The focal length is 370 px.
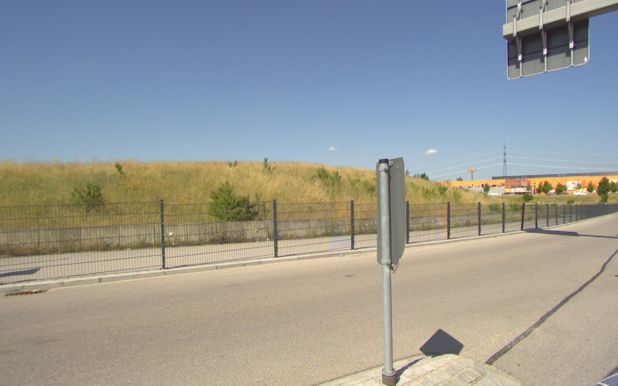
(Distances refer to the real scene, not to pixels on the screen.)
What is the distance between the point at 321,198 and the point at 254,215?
24.0ft

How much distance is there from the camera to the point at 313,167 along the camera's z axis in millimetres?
32170

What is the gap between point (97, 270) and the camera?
7564 mm

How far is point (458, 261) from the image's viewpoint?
8.78m

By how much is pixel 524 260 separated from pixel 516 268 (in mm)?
1383

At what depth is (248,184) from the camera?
2344cm

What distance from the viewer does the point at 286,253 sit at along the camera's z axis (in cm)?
979

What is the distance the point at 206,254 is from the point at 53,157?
19027 mm

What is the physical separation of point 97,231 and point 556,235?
17735mm

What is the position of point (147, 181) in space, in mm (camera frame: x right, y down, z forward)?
(-7657, -521, 17662)

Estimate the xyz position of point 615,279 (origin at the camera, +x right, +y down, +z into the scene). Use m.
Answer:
(5.88, 1.60, 7.03)

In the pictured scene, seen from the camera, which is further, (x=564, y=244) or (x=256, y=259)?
(x=564, y=244)

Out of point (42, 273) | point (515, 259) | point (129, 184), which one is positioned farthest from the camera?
point (129, 184)

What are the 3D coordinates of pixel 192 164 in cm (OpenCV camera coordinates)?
(-798, -185, 2539)

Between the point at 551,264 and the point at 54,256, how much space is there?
1236 cm

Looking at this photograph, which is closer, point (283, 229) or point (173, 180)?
point (283, 229)

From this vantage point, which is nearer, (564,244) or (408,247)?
(408,247)

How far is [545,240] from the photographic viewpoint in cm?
1389

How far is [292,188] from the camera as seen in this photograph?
2289cm

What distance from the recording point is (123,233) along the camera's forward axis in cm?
1153

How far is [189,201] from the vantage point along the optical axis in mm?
17611

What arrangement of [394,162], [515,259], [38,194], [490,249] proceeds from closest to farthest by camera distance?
1. [394,162]
2. [515,259]
3. [490,249]
4. [38,194]

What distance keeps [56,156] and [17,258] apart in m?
16.5
